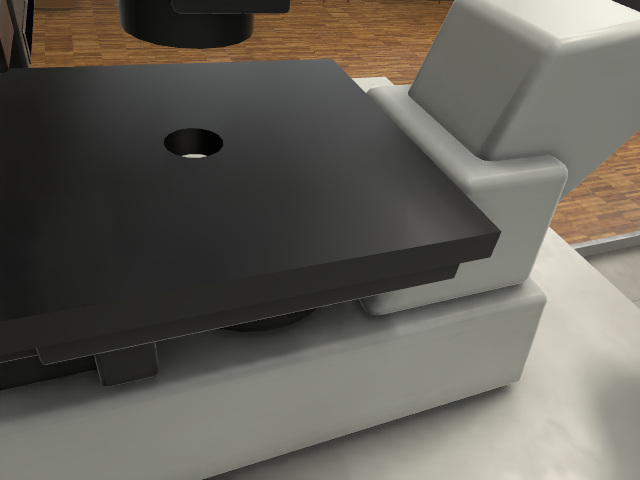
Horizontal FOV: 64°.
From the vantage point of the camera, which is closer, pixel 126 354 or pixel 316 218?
pixel 316 218

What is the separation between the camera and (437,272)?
0.274 m

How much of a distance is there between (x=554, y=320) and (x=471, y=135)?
330 millimetres

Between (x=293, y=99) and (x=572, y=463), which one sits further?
(x=572, y=463)

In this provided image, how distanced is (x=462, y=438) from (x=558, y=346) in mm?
170

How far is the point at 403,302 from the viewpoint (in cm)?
35.6

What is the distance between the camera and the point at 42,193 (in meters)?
0.246

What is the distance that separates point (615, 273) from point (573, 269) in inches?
58.25

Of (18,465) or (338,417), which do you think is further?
(338,417)

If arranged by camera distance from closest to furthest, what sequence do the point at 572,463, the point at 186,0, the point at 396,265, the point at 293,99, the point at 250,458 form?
the point at 186,0 < the point at 396,265 < the point at 293,99 < the point at 250,458 < the point at 572,463

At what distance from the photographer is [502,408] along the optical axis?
0.476 metres

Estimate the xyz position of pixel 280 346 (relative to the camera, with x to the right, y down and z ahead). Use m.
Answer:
(-0.025, 0.068, 0.332)

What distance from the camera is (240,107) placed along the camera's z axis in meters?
0.339

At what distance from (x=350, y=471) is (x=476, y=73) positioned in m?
0.313

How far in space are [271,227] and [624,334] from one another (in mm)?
493

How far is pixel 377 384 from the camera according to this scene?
386 mm

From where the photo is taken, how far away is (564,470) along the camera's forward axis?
0.436 metres

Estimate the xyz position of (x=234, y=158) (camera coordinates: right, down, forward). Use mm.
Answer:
(-48, -46, 290)

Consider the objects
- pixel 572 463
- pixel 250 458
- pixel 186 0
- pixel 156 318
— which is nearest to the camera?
pixel 186 0

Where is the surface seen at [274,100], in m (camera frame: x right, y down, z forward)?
(-0.031, -0.095, 0.353)

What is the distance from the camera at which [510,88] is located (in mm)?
308

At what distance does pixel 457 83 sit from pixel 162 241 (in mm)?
225

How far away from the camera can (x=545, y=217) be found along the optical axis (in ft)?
1.160
